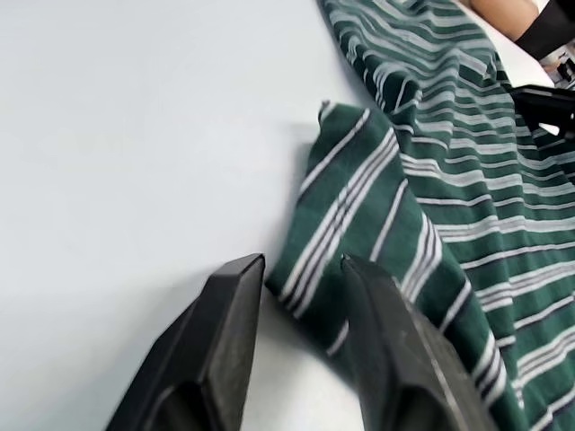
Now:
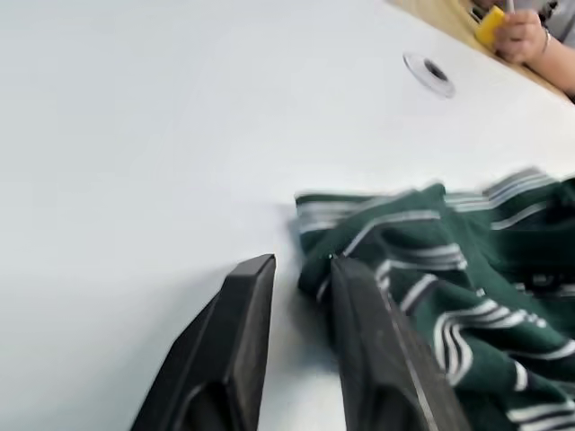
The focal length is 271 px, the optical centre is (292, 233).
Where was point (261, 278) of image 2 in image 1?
on the gripper
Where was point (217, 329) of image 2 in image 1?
on the gripper
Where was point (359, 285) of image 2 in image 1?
on the gripper
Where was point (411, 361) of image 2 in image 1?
on the gripper
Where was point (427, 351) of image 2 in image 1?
on the gripper
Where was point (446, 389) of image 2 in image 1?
on the gripper
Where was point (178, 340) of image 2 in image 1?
on the gripper
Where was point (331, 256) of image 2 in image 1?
on the gripper
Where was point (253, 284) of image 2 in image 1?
on the gripper
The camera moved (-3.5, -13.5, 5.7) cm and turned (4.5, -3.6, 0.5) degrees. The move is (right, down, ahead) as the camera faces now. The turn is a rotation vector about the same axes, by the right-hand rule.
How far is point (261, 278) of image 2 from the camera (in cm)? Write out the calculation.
Match in image 1: it moves with the camera, so can't triangulate
Depth ≈ 7.8 cm
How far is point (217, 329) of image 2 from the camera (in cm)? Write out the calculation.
Match in image 1: it moves with the camera, so can't triangulate
Depth ≈ 6.2 cm
